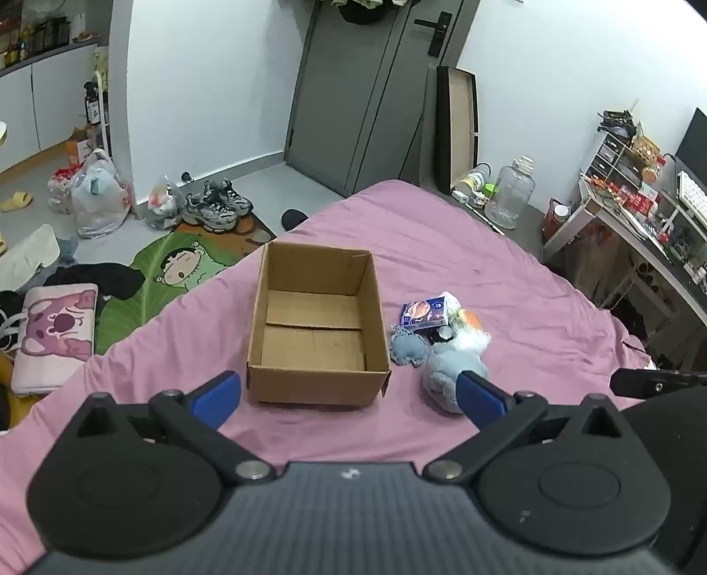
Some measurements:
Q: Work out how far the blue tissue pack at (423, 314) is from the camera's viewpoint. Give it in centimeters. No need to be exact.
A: 51 centimeters
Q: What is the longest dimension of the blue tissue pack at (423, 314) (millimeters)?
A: 74 millimeters
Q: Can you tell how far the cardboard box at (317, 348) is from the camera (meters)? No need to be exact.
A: 0.46 meters
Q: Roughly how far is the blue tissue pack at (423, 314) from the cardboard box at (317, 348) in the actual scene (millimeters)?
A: 175 millimeters
